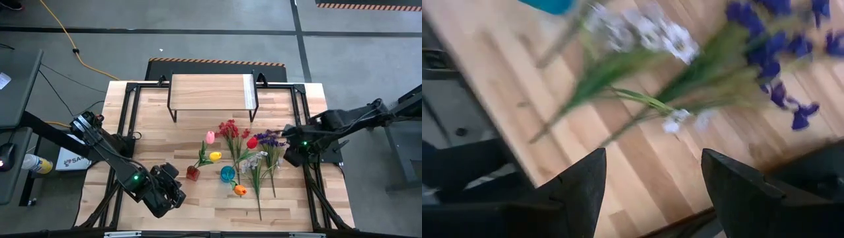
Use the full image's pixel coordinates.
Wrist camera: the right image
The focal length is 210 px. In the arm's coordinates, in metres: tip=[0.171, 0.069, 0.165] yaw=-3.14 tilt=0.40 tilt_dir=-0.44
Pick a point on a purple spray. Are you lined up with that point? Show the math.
Purple spray: at (781, 45)
Where the gripper would land: (693, 111)
Offset right in the image: about 0.081 m
Offset up in the image: about 0.070 m
Image right, in the arm's axes = (cos(yaw), sin(yaw)) = (cos(-3.14), sin(-3.14)) = (-1.000, -0.002)
Image up, in the arm's axes = (-sin(yaw), cos(yaw)) = (0.002, -1.000)
Move = offset right * image right + offset up * image up = 0.081 * (-1.000, -0.002) + 0.070 * (0.002, -1.000) = (-0.081, -0.070) m
Goal = tip + move = (0.171, 0.069) + (-0.081, -0.070) = (0.090, -0.001) m
Distance to move = sqrt((-0.081)^2 + (-0.070)^2) = 0.107 m
Lined up (within 0.02 m)? 0.107 >= 0.02, so no
